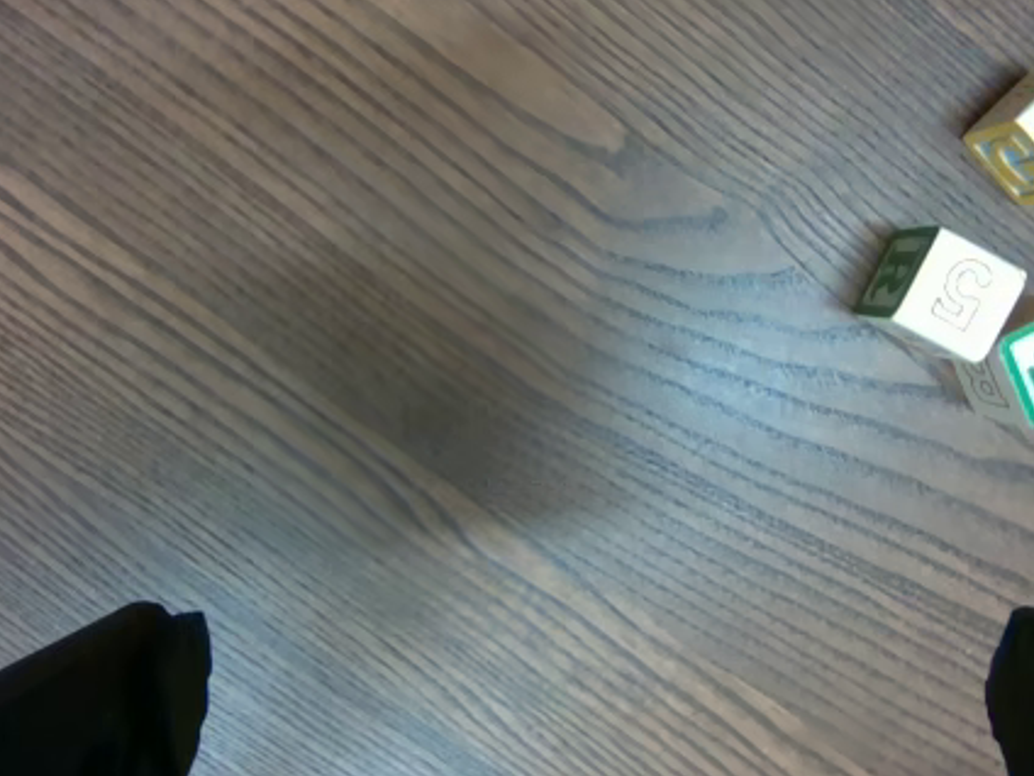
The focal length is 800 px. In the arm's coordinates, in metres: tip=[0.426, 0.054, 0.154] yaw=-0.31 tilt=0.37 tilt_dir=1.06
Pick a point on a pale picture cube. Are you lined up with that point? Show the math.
Pale picture cube: at (942, 294)
Going straight down, the gripper lands at: (526, 433)
Error right in the picture: about 0.118 m
Error up in the picture: about 0.045 m
Picture right, in the arm's axes = (cos(yaw), sin(yaw)) = (cos(-0.31), sin(-0.31)) = (0.952, -0.305)
Picture up, in the arm's axes = (-sin(yaw), cos(yaw)) = (0.305, 0.952)
Move = error right * picture right + error up * picture up = 0.118 * (0.952, -0.305) + 0.045 * (0.305, 0.952) = (0.126, 0.007) m
New position = tip + move = (0.426, 0.054) + (0.126, 0.007) = (0.552, 0.061) m
Distance to move = sqrt(0.126^2 + 0.007^2) = 0.126 m
Lined up (within 0.02 m)? 0.126 >= 0.02, so no
